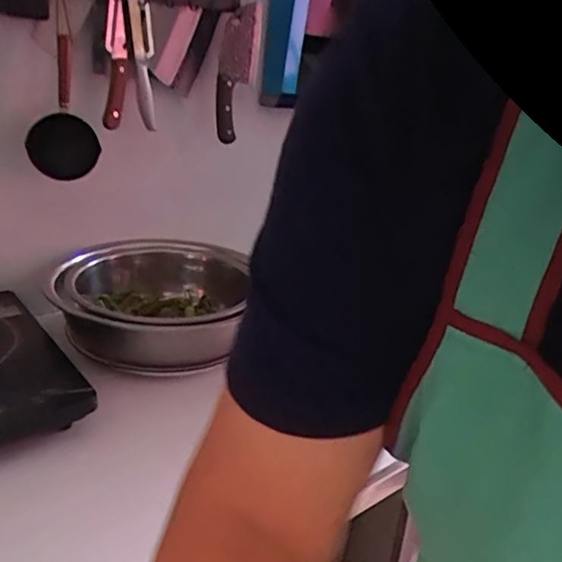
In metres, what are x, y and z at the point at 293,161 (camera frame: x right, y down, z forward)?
(0.006, -0.054, 0.263)

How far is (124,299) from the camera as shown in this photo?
3.184 feet

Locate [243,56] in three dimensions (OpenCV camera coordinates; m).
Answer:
(-0.067, -0.395, 1.007)

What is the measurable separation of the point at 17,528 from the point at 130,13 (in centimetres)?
71.8

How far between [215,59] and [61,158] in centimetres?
32.3

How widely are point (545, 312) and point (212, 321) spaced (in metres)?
0.609

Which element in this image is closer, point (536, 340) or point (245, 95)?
point (536, 340)

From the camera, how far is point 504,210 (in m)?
0.183

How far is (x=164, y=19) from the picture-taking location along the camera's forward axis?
901mm

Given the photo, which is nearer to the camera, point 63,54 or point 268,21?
point 63,54

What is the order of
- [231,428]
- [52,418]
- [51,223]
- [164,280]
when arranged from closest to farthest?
[231,428]
[52,418]
[51,223]
[164,280]

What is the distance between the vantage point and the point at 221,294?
0.946 metres

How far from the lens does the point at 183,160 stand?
1001 mm

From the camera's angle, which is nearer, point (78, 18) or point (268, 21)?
point (78, 18)

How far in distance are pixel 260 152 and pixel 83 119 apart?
0.349m

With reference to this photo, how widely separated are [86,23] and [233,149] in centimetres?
31.8

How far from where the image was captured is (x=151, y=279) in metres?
0.993

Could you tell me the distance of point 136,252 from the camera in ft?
3.312

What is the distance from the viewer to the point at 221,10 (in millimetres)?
982

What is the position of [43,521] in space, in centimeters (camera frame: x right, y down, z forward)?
(-29.6, 30.0, 71.3)

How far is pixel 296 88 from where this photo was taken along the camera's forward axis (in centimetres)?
112.0

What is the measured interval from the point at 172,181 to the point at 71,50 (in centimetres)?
27.6

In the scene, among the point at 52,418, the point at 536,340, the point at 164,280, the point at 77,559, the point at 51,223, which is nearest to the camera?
the point at 536,340
